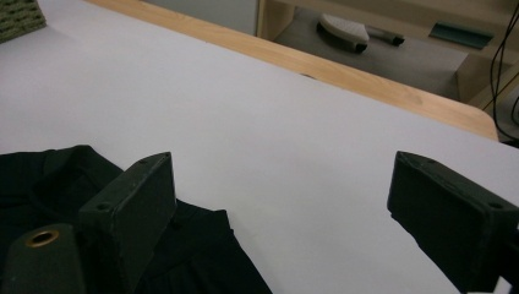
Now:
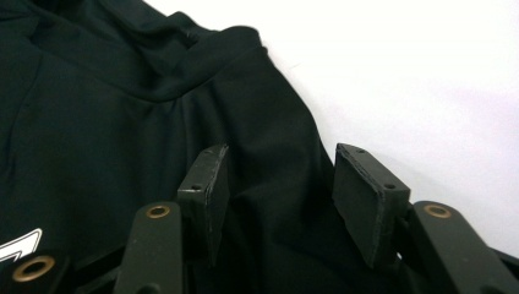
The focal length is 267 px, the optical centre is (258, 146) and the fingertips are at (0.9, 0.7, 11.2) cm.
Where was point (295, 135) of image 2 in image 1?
out of view
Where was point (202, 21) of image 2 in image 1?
[185, 197]
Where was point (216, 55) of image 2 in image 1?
[196, 239]
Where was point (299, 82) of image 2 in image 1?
[259, 249]
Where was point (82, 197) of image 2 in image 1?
out of view
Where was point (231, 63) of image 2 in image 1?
[206, 245]
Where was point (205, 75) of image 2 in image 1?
[186, 255]
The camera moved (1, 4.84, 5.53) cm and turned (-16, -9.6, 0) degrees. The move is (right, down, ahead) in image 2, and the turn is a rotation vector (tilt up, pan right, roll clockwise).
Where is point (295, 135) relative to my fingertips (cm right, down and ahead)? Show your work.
Match in image 1: out of view, so can't triangulate
Depth ~ 10.5 cm
Right of the camera = (x - centre x) * depth / focal length = (295 - 258) * 10.5 / 267 = 1.5 cm
Down from the camera = (y - centre y) * depth / focal length = (135 - 146) * 10.5 / 267 = -0.4 cm
Offset = (right, down, depth) - fingertips = (1.5, -0.4, 10.5) - (0.9, 0.7, 11.2) = (0.6, -1.1, -0.7) cm
Would closing now pinch that exact spot? maybe
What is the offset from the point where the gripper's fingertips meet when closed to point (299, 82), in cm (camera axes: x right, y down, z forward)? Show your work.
Match in image 1: (259, 249)
Lens distortion: small
With the camera's turn undone = (259, 249) rotated by (16, 9.6, 0) degrees = (303, 171)
Parallax in y = 171 - 82 = 89 px
Pixels from centre = 171 - 146 = 25 px
Depth = (focal length * move down - pixels from centre * move ahead) / parallax = (267 * 4.84 - 25 * 5.53) / 89 = (1292.28 - 138.25) / 89 = 1154.03 / 89 = 13.0 cm
Right of the camera = (x - centre x) * depth / focal length = (299 - 258) * 13.0 / 267 = 2.0 cm
Down from the camera = (y - centre y) * depth / focal length = (82 - 146) * 13.0 / 267 = -3.1 cm
Offset = (right, down, depth) - fingertips = (2.0, -3.1, 13.0) - (0.9, 0.7, 11.2) = (1.1, -3.8, 1.8) cm
Would closing now pinch that exact spot? no
